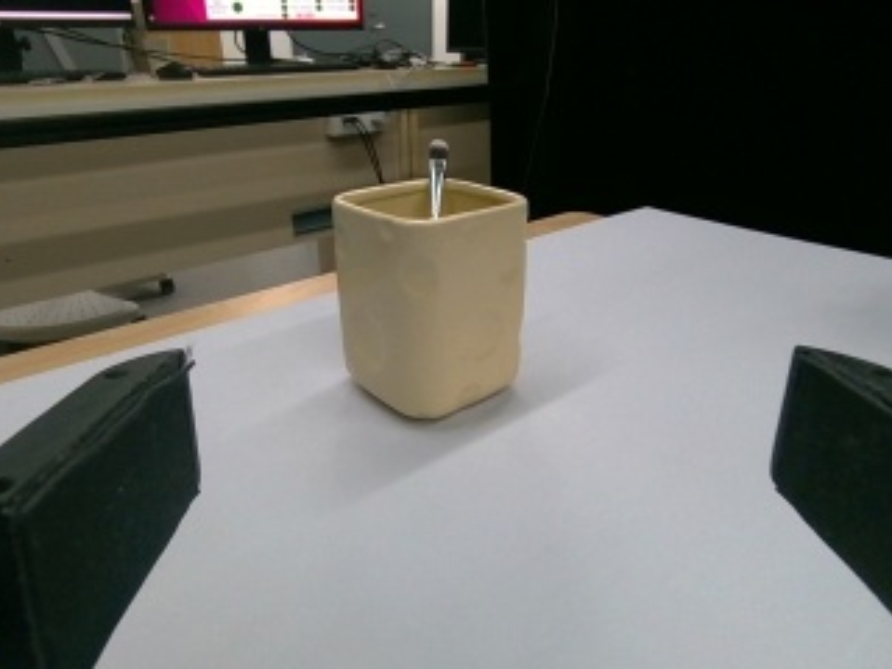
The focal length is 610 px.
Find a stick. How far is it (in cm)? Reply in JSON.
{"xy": [436, 174], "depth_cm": 34.6}
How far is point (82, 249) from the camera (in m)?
1.330
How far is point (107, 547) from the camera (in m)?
0.069
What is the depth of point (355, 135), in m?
1.612
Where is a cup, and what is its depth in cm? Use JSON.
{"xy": [430, 296], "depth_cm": 28.1}
